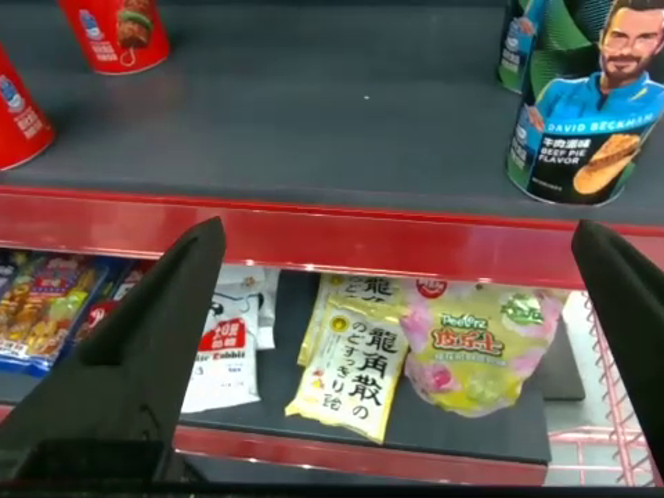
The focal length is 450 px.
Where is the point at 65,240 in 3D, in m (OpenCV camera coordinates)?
(-0.170, -0.006, 0.305)

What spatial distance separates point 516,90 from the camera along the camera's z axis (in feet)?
1.064

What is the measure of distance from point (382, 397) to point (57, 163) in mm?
443

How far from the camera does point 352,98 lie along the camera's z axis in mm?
338

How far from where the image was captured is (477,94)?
328mm

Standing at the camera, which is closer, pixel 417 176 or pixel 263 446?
pixel 417 176

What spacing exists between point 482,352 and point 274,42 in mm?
384

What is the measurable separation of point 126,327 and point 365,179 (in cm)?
19.9

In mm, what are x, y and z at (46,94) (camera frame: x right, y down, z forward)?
(-226, -122, 378)

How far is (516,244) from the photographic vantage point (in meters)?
0.247

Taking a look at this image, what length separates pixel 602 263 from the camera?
10.9 centimetres

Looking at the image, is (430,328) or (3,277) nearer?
(430,328)

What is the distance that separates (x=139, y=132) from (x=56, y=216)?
0.258 feet

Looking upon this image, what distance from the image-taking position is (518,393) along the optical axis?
549 millimetres

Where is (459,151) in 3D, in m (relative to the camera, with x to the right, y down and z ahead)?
(0.078, -0.060, 0.281)

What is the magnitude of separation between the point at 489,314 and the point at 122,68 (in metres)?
0.414

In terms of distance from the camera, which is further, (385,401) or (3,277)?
(3,277)

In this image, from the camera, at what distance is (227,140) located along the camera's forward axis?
1.031 feet

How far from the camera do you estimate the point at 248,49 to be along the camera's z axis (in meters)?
0.417

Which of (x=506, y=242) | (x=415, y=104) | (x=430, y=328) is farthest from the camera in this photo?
(x=430, y=328)

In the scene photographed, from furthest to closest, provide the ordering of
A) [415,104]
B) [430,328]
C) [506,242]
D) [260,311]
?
[260,311], [430,328], [415,104], [506,242]

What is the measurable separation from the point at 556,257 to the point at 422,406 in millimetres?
397

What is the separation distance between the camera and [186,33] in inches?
17.76
